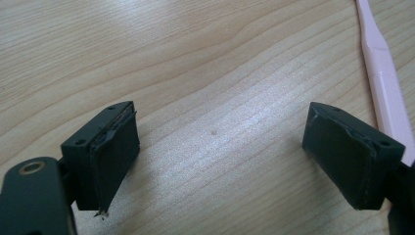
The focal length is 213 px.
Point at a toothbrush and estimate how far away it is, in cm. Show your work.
Pixel: (384, 83)
Opposite edges: (370, 86), (398, 78)
Size in the image = √((398 - 370)² + (86 - 78)²) = 29 px
True size ≈ 1.6 cm
Distance from the camera = focal length × true size / size in the image = 213 × 1.6 / 29 = 11.8 cm
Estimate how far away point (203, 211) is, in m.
0.093
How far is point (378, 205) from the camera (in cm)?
6.6
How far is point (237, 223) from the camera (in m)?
0.091
